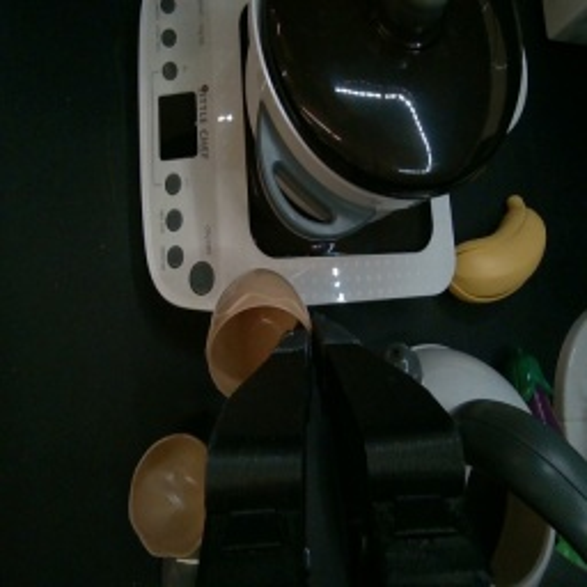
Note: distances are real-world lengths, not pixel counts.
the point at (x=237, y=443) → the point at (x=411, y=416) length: 1.5 inches
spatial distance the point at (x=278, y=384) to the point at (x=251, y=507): 1.1 inches
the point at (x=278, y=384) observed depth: 3.7 inches
